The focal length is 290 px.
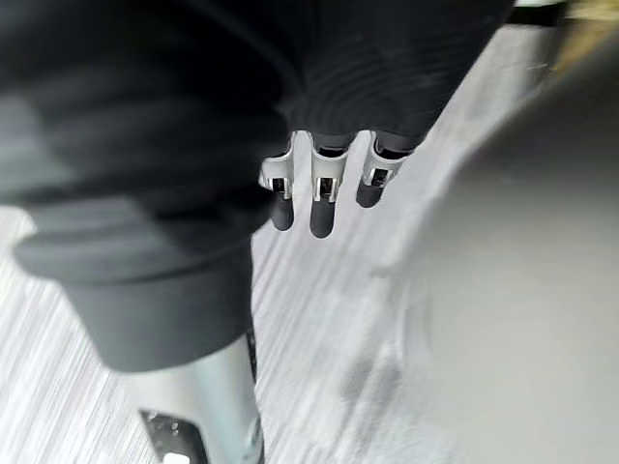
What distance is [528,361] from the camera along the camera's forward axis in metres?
0.125

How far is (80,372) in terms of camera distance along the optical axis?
0.877 metres

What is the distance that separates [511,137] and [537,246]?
6.3 cm

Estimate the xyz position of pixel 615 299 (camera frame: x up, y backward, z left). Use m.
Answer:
(-0.020, -0.100, -0.110)

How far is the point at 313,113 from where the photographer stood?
81 millimetres

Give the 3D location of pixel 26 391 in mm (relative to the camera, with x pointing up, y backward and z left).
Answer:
(-503, -972, 937)

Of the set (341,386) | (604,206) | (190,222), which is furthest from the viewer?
(341,386)

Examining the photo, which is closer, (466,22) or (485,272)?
(466,22)

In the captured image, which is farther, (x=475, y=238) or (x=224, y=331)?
(x=475, y=238)

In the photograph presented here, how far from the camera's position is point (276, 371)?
635mm

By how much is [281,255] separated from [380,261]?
224 mm

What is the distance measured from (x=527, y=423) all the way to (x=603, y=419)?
31 mm

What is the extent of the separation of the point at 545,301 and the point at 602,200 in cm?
4.4

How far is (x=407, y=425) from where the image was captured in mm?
518

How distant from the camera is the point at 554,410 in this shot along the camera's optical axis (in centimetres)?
11.6

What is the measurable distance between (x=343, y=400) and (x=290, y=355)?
0.453 feet

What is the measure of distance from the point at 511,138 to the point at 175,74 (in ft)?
0.564

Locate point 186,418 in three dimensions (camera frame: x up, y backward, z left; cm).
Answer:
(-3.6, -6.1, 2.4)

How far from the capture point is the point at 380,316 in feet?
1.861

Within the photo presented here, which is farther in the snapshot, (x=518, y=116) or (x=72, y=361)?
(x=72, y=361)

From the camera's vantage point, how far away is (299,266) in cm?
65.5

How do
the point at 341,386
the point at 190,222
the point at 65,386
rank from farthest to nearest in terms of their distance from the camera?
the point at 65,386, the point at 341,386, the point at 190,222

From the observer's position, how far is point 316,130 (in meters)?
0.090
